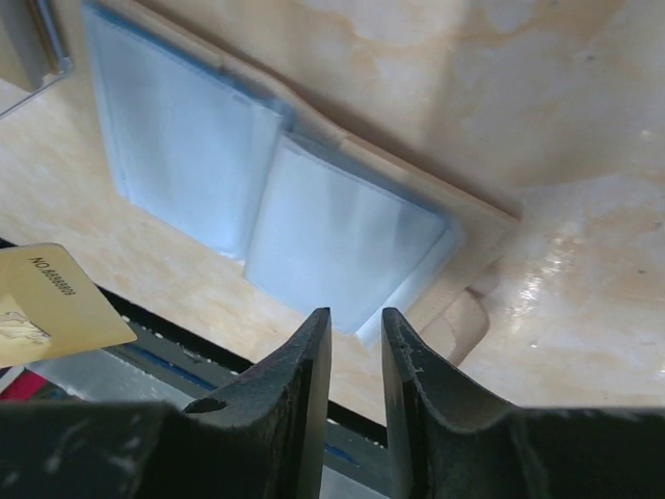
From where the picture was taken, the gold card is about 120 millimetres away.
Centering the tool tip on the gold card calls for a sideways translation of 91 millimetres left.
